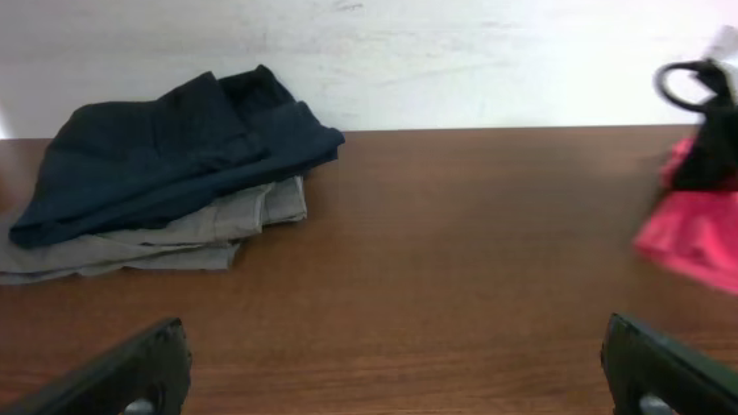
How far does the hand need to go straight ahead to be even with the red cloth at pixel <736, 239>?
25.9 cm.
Which way should I jog the tool to line it up with the red cloth at pixel <736, 239>, left or right?
Right.
